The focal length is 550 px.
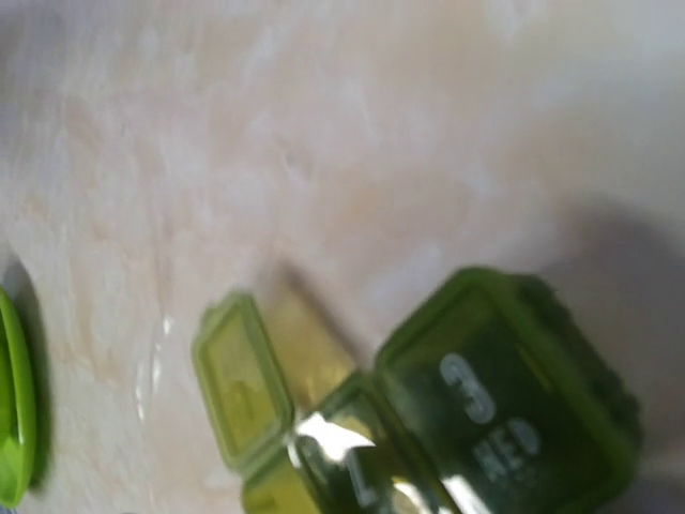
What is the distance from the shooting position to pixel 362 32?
0.128 meters

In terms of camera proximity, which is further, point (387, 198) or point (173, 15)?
point (173, 15)

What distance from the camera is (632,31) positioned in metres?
0.085

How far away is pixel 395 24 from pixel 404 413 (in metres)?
0.086

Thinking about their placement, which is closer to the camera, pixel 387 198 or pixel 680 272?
pixel 680 272

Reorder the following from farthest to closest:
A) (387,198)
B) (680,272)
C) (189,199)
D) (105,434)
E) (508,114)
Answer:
1. (105,434)
2. (189,199)
3. (387,198)
4. (508,114)
5. (680,272)

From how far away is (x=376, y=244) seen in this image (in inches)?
4.90

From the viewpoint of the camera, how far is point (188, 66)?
0.181 m

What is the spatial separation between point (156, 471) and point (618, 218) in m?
0.182

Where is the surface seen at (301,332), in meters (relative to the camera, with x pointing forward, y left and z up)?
(0.141, 0.009, -0.019)

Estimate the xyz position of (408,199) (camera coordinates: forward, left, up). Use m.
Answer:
(0.119, -0.016, 0.013)

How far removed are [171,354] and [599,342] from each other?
0.469 ft

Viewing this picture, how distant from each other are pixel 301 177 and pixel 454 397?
79mm

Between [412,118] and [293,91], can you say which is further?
[293,91]

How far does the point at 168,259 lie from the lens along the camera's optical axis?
0.615ft

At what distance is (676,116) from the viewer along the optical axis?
81 millimetres

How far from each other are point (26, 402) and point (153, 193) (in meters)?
0.162

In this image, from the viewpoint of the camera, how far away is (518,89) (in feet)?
0.330

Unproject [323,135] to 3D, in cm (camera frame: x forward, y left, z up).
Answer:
(13.6, 0.3, 3.1)

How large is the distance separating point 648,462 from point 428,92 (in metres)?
0.085

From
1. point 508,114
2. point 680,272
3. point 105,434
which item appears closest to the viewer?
point 680,272

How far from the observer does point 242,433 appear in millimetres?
131

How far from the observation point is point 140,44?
208 millimetres
